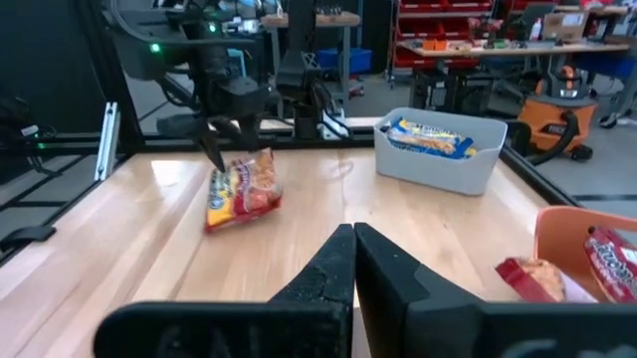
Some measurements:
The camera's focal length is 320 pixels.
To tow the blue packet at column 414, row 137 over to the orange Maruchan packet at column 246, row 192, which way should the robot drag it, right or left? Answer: Left
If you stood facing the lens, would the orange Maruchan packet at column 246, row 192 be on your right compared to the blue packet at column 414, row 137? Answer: Yes
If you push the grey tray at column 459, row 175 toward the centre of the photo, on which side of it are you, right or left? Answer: Right
